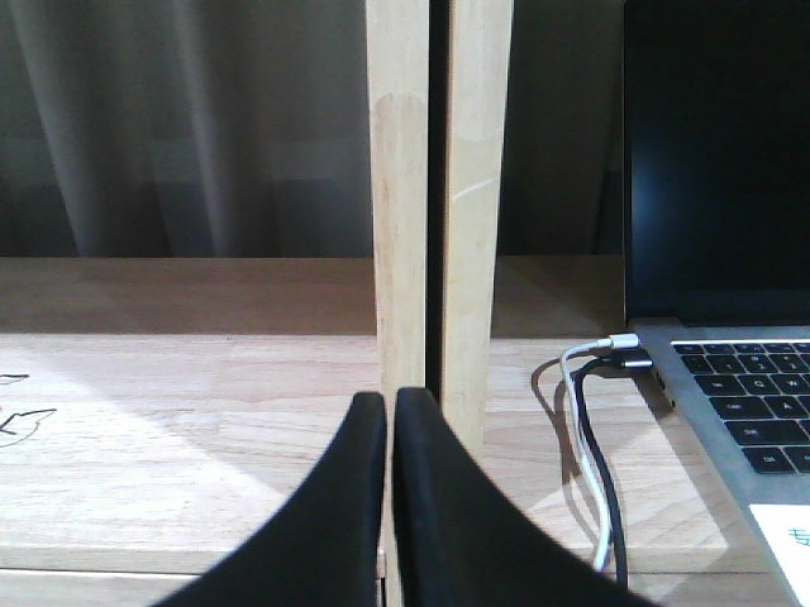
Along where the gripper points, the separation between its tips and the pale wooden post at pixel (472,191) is 10 cm.
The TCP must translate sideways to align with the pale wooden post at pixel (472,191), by 3 cm right.
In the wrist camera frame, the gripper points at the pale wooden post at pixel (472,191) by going up.
